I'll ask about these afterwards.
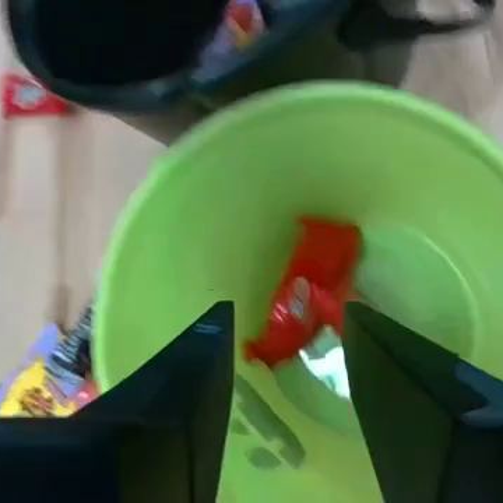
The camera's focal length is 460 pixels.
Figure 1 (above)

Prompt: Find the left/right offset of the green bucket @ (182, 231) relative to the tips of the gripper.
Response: 41 mm to the left.

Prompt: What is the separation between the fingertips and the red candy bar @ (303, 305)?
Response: 120 mm.

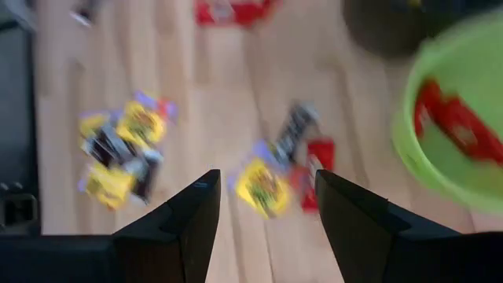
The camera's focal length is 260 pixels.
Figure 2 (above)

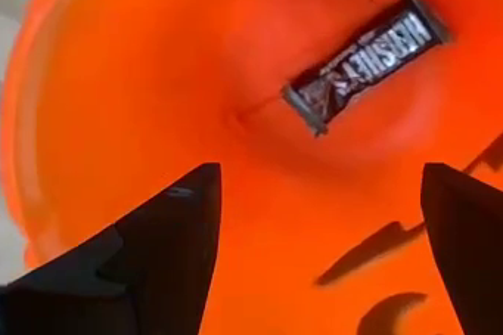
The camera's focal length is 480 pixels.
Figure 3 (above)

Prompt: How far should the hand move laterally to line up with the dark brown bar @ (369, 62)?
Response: 28 mm to the right.

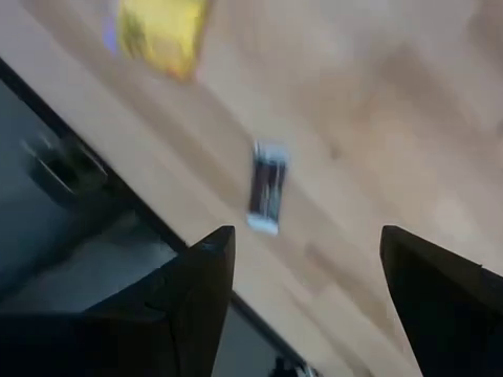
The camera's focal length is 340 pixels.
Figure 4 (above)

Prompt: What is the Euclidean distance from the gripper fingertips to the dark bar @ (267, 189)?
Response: 195 mm.

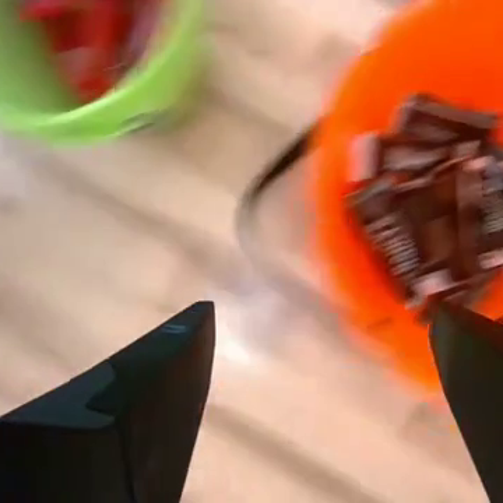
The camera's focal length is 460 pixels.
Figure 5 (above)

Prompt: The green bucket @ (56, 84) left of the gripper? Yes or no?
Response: Yes.

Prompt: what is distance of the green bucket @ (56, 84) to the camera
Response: 299 mm.

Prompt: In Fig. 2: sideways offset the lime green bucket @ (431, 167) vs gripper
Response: 126 mm to the right.

